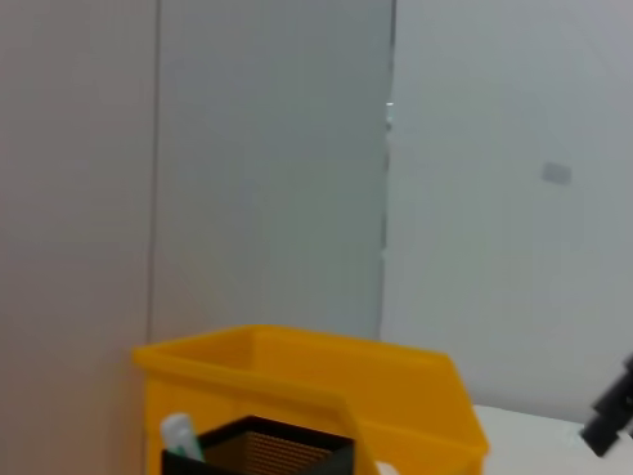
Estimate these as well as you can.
Estimate the distance from the camera to the trash can @ (313, 388). In m, please. Leave out the unit.
0.472

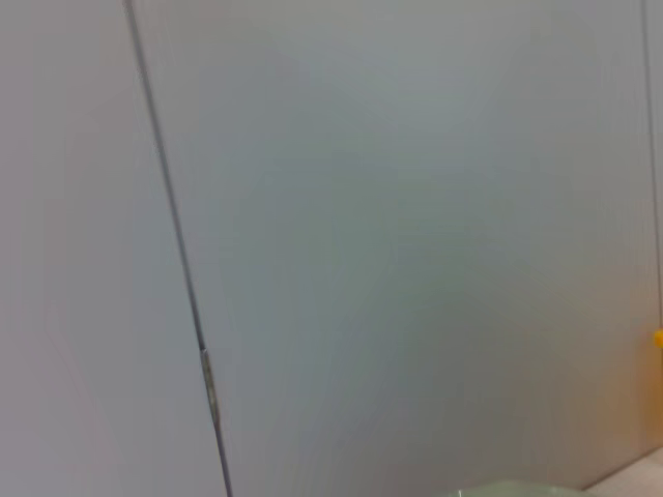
Estimate the distance from the camera to the grey wall panel @ (415, 228). In m, please. Leave out the unit.
0.414

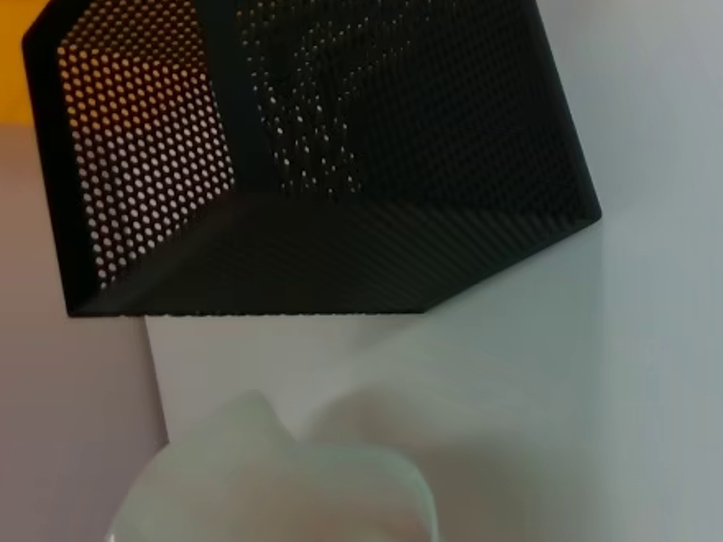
Estimate the distance from the camera to pixel (212, 393). In m, please. Leave out the unit.
0.379

